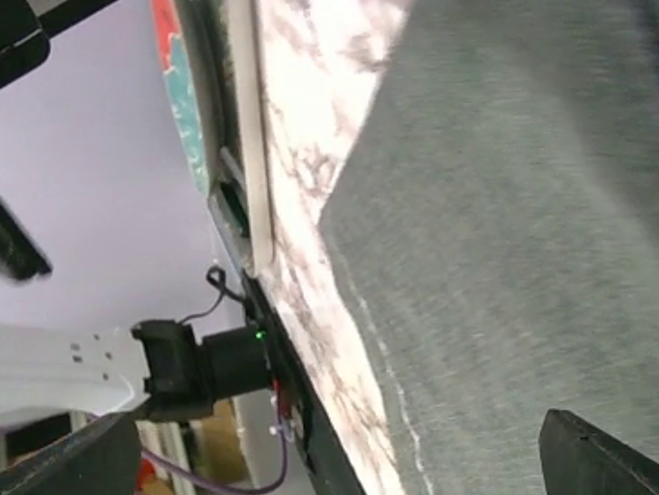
forward reach from the gripper tips to the grey cloth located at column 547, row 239: 72 mm
fingertip-to-grey cloth lateral offset: 59 mm to the right
